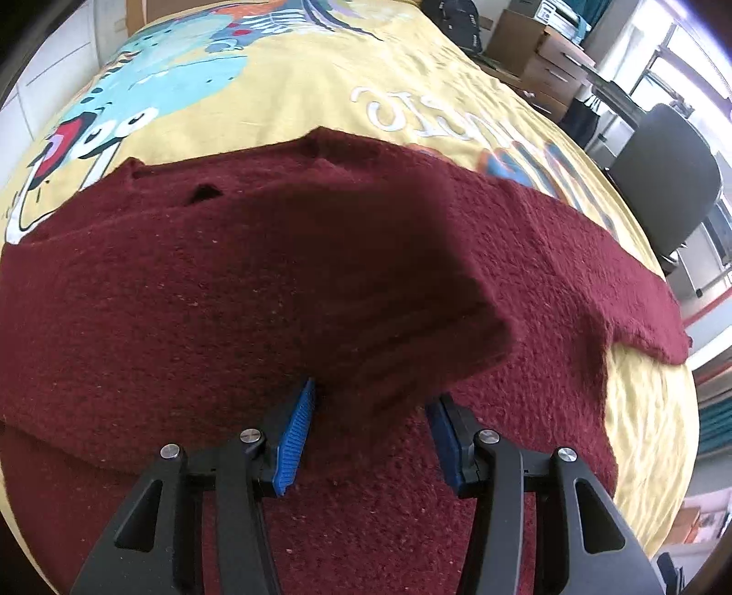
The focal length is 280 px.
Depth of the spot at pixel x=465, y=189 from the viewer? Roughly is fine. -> The depth is 9 inches.
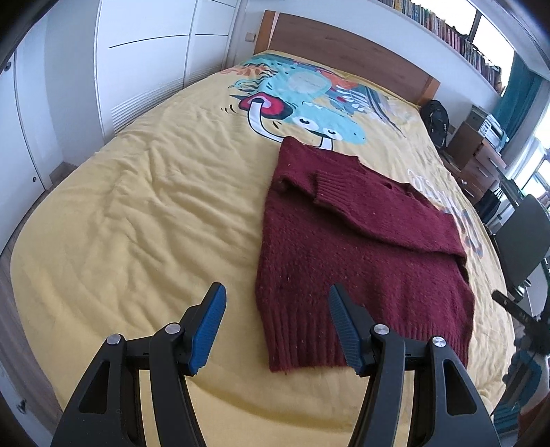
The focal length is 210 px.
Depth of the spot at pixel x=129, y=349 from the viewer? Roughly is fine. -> The depth is 2 inches.
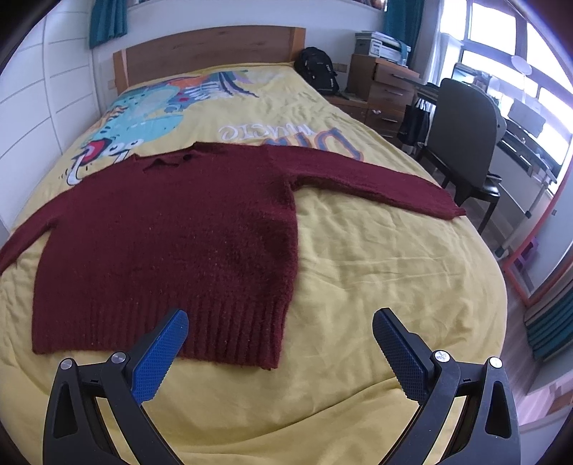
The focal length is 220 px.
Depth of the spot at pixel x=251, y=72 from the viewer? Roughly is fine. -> The depth is 44 inches.
